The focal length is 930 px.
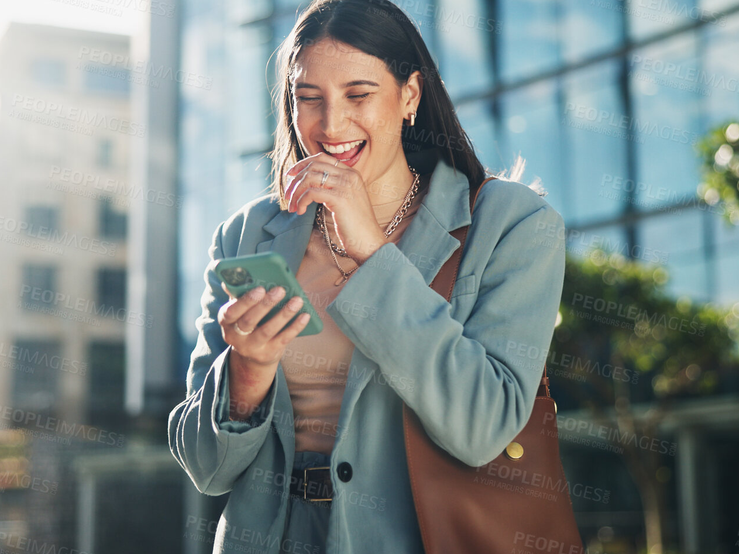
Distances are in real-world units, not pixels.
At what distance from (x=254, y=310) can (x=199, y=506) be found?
596 inches

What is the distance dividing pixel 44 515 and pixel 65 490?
54cm

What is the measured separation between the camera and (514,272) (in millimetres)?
1682

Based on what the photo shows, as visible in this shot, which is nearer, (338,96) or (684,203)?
(338,96)

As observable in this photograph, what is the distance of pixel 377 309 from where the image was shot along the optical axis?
156 centimetres

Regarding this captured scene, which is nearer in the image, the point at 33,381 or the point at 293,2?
the point at 293,2

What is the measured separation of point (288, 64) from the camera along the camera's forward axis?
198 centimetres

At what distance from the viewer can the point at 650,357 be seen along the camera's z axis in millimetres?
13810

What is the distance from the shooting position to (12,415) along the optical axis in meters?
39.1

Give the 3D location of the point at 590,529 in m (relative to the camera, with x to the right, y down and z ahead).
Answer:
(4.30, 4.91, 18.07)

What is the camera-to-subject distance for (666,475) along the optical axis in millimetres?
16646

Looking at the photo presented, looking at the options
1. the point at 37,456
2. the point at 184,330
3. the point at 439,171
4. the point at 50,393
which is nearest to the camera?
the point at 439,171

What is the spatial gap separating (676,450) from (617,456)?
1.58 metres

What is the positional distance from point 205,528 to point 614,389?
7.34m

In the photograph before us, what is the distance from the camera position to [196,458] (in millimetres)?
1733

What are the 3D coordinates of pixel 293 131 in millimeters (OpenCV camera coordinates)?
(-169, -323, 2066)

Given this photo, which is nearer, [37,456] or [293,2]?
[37,456]

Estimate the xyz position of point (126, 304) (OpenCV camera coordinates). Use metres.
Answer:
(-11.69, 1.32, 44.80)

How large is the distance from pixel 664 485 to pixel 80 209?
32.7 meters

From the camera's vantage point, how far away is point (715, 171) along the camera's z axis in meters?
7.28

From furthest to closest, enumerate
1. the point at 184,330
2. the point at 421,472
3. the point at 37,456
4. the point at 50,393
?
the point at 50,393 → the point at 184,330 → the point at 37,456 → the point at 421,472

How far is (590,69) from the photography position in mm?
16936

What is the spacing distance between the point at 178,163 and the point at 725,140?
1652 centimetres
